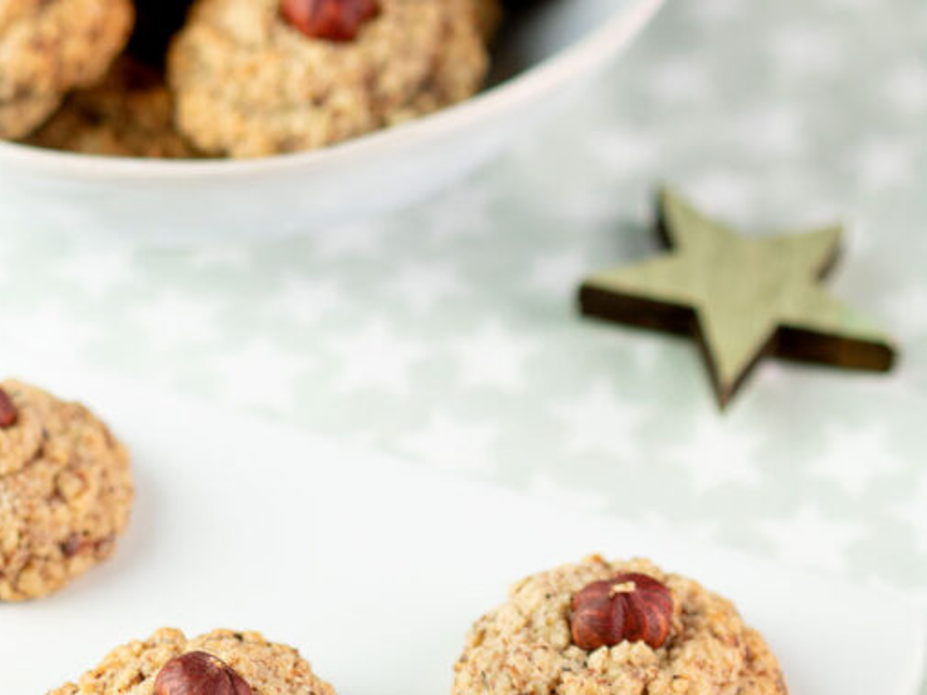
<question>20 centimeters: is pixel (550,212) farther than that from the camera?</question>
<answer>yes</answer>
<question>How far would I have to move to get from pixel (624,371) to the wooden star ornament at (739,296) in a straight line? Give it in cm. Round it.</question>
<answer>2 centimeters</answer>
<question>Distance of the wooden star ornament at (739,296) from the lens? Give it in cm. Round it.</question>
<answer>47 centimeters</answer>
<question>I need to know if pixel (624,371) is closer than 20 centimeters to the camera.</question>
<answer>no</answer>
